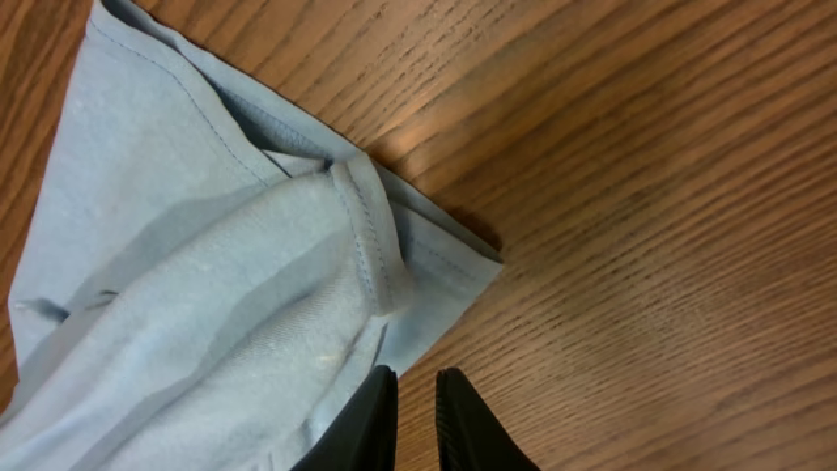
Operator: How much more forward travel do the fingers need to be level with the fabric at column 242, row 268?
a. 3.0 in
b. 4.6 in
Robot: a
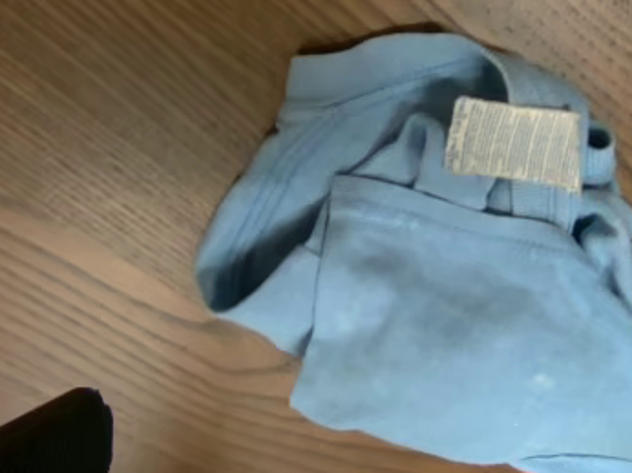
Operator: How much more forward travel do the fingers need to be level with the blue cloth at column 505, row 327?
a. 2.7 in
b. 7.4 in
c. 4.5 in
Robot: c
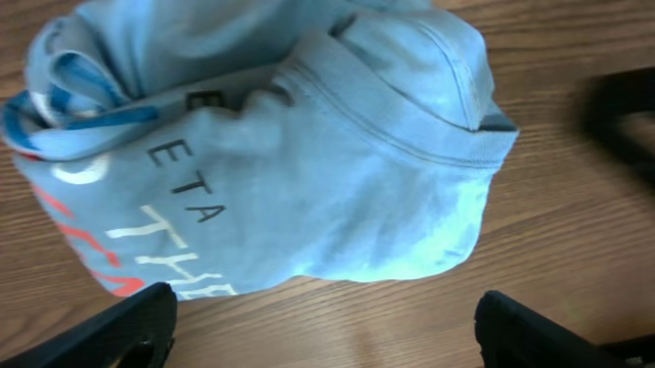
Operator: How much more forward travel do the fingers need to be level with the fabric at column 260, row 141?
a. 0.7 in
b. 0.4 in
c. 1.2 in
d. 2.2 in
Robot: d
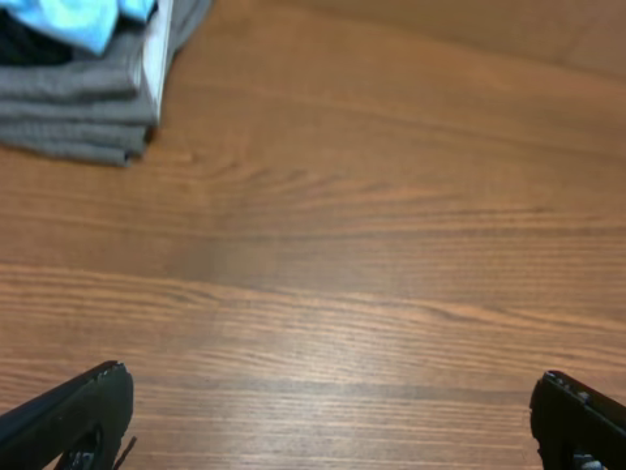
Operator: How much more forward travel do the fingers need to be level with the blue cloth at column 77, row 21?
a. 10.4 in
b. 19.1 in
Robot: a
